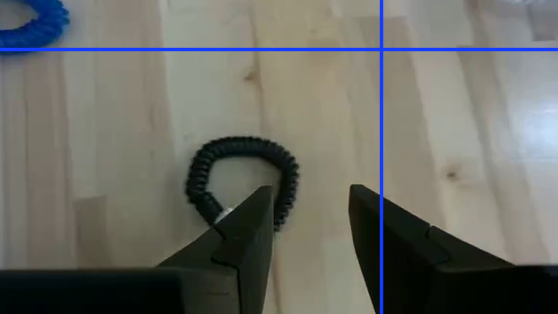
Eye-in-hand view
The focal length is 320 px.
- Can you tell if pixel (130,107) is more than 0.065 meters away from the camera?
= yes
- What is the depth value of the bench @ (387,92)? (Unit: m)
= 0.180
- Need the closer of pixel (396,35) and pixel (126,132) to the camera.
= pixel (126,132)
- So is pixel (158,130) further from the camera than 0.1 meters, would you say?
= yes
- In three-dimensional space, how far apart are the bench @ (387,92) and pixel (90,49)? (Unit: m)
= 0.157
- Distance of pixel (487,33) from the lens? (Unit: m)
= 0.194
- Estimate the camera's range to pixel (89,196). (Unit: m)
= 0.150
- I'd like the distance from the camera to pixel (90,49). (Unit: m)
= 0.157
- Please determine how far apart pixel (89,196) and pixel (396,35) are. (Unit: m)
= 0.184
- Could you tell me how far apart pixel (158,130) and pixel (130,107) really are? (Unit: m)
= 0.018
